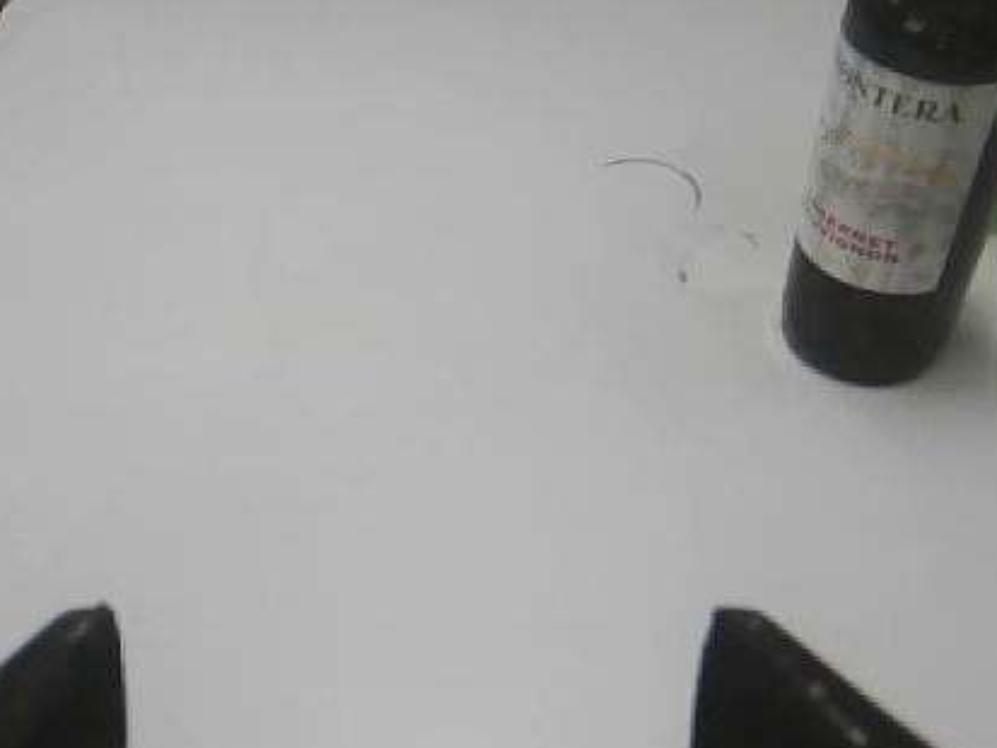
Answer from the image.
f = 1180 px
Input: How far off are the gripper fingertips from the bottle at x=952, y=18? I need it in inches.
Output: 11.5
